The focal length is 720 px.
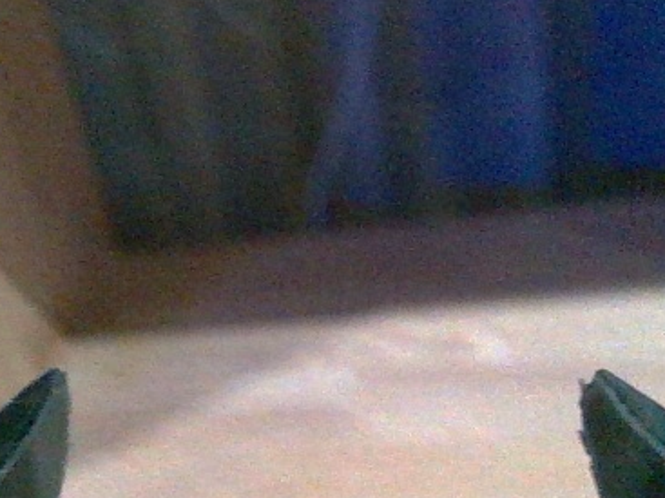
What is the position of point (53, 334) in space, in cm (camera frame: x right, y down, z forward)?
(-20.0, 6.1, 50.1)

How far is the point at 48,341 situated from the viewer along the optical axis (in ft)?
1.616

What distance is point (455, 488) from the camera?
13.68 inches

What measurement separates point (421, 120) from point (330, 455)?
1.043ft

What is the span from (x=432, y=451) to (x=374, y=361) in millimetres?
81

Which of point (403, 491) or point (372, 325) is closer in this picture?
point (403, 491)

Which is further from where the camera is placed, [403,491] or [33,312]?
[33,312]

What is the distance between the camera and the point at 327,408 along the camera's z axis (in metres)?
0.402

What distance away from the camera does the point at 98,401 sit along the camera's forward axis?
16.89 inches

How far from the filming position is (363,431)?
38.4 cm

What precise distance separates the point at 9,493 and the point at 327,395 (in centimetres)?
34.2

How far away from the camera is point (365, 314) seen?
19.15 inches

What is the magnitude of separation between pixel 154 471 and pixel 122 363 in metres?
0.107

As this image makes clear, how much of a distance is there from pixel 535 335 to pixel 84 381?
0.279 m

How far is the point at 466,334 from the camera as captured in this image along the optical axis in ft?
1.476

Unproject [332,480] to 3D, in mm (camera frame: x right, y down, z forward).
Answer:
(-1, 114, 359)

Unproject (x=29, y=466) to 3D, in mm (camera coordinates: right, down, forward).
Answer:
(-36, 26, 82)

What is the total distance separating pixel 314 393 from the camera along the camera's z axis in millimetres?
414

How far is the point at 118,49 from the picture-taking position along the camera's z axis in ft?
1.867

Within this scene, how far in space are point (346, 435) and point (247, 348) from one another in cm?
10.7
